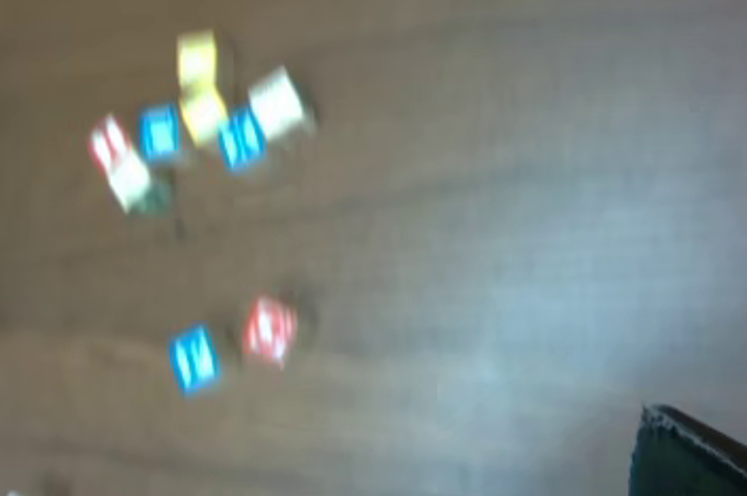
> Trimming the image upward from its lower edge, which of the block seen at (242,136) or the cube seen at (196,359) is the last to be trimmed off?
the block
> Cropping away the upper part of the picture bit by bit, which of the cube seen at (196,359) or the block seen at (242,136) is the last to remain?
the cube
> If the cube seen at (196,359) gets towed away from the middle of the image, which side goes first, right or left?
left
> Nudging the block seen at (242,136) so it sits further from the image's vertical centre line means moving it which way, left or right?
left
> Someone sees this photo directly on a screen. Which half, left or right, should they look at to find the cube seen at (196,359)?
left
